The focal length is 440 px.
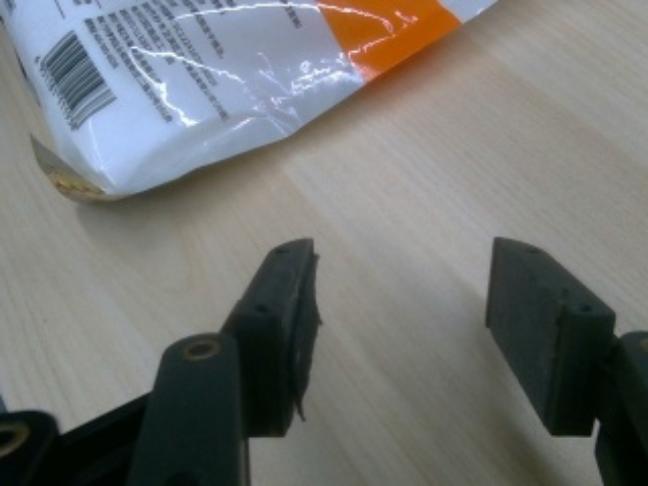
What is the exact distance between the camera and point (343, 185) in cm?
14.2

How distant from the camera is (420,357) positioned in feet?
0.379

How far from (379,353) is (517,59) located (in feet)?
0.360

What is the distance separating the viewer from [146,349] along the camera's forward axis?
0.136 meters

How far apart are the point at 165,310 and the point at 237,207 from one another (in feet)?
0.129

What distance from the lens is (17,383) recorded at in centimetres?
14.2

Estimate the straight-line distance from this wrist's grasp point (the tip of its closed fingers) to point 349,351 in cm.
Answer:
2.8

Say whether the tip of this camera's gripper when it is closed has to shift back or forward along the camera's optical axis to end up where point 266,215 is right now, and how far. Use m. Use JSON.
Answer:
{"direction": "forward", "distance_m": 0.033}

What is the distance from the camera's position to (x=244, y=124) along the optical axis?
13.8 centimetres

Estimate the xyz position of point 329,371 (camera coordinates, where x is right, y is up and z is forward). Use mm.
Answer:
(2, -35, 120)

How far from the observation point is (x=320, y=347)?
123 mm

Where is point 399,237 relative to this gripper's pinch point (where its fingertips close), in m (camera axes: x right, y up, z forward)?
(0.004, 0.008, 0.019)

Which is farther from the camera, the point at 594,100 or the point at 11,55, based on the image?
the point at 11,55

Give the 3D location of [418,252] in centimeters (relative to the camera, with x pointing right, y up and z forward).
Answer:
(2.8, -0.3, 12.7)

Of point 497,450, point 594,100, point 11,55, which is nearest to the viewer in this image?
point 497,450

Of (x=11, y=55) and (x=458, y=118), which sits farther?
(x=11, y=55)

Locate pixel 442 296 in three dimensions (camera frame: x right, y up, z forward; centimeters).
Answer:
(3.3, -1.5, 12.0)

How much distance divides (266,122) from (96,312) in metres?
0.081

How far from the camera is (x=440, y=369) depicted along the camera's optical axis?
113 millimetres

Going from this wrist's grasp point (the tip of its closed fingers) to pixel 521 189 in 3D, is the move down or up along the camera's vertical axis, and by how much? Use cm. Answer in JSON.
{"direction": "up", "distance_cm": 2.3}

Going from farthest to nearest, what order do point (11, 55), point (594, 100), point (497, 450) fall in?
point (11, 55)
point (594, 100)
point (497, 450)

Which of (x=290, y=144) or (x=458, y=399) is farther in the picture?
(x=290, y=144)

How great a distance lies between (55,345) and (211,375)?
108mm

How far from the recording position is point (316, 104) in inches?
5.60

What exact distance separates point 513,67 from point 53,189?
0.557 ft

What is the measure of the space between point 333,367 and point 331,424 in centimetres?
1.4

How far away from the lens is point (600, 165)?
12.4cm
